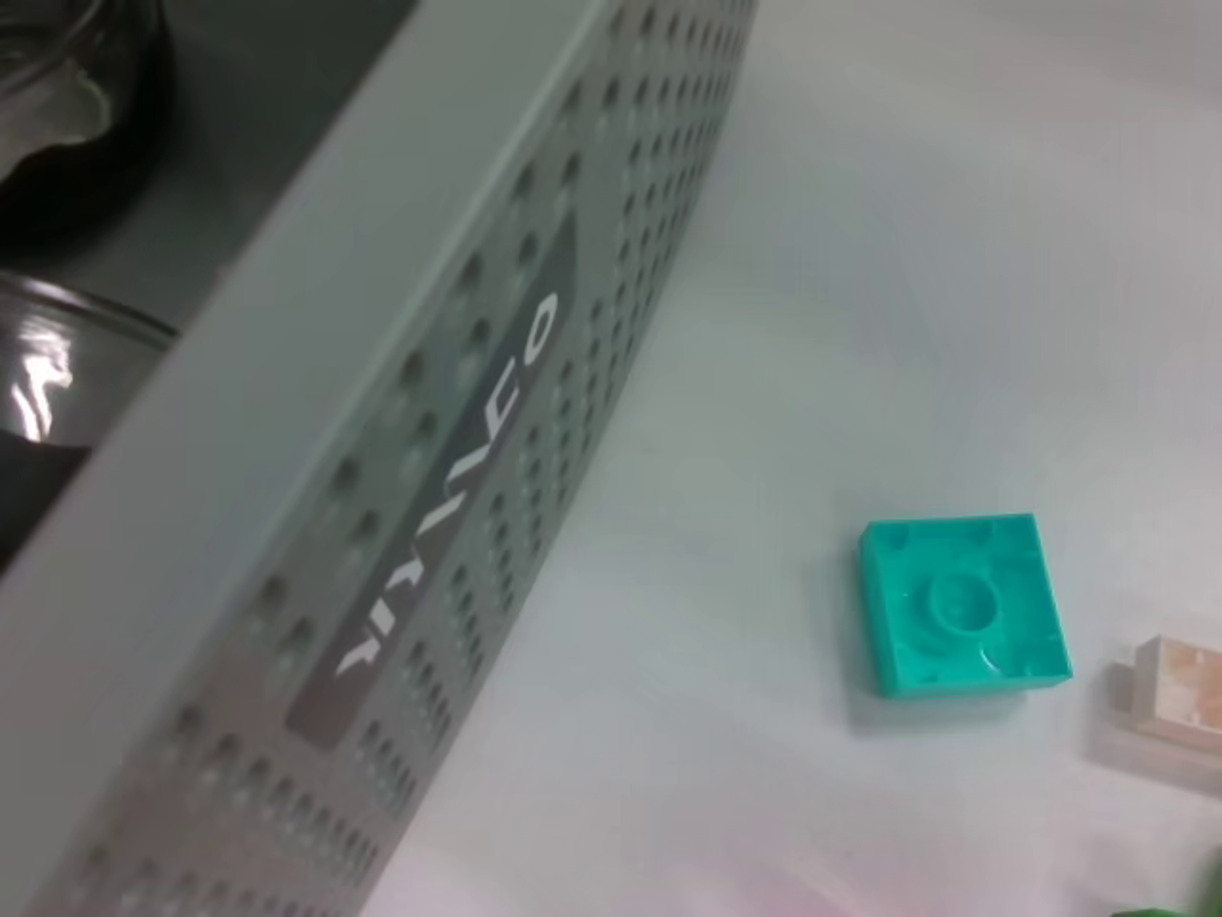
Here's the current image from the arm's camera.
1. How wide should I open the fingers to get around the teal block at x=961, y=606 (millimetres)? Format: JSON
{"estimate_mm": 34}
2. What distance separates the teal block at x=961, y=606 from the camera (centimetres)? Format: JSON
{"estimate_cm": 21.5}
